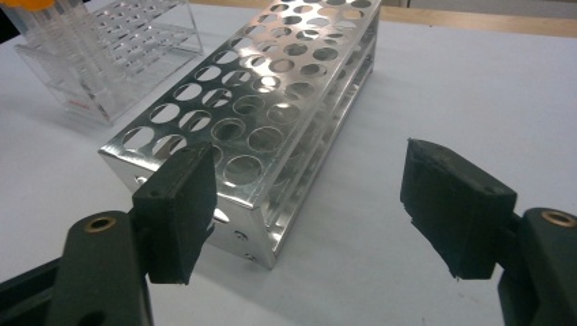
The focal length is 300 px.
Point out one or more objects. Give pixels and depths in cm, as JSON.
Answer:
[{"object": "metal rack", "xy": [286, 87], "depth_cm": 18.9}]

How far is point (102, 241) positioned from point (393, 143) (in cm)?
23.1

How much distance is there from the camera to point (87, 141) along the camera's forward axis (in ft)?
0.939

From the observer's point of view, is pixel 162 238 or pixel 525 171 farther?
pixel 525 171

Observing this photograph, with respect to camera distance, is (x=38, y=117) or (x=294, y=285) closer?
(x=294, y=285)

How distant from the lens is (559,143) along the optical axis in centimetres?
23.2

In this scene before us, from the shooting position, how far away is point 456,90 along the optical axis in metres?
0.292

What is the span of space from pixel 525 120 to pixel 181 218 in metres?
0.299

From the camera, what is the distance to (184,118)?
0.582 feet

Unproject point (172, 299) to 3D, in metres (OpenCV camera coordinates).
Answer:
(-0.071, 0.084, 0.180)

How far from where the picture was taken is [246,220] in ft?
0.475

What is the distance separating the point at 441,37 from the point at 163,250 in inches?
15.97

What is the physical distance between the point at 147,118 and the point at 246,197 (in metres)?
0.092

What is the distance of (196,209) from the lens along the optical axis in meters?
0.084

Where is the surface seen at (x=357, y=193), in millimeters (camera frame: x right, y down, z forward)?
(52, 22, 220)

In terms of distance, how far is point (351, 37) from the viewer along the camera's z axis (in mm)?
225

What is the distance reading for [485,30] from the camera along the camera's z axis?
0.363 m

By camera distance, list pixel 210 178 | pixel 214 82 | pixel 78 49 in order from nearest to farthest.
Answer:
pixel 210 178
pixel 214 82
pixel 78 49
